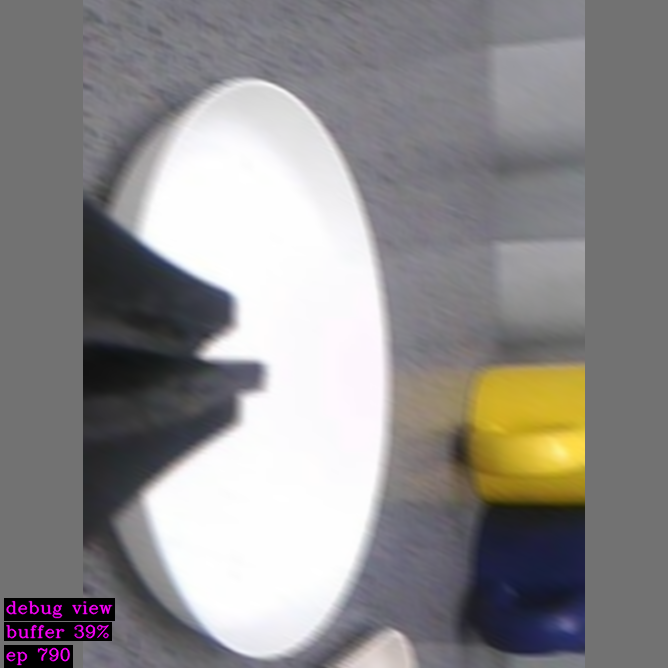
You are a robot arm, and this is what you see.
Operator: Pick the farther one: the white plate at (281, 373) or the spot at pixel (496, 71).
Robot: The spot at pixel (496, 71).
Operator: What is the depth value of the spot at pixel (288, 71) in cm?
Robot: 40.2 cm.
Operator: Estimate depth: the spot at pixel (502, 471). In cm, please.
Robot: 56.7 cm.
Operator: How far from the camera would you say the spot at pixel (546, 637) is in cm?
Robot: 54.0 cm.
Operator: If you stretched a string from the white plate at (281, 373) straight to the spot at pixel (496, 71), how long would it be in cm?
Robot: 40.6 cm.
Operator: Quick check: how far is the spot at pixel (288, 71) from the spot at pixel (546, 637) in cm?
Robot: 32.6 cm.
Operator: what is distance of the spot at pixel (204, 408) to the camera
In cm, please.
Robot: 11.1 cm.
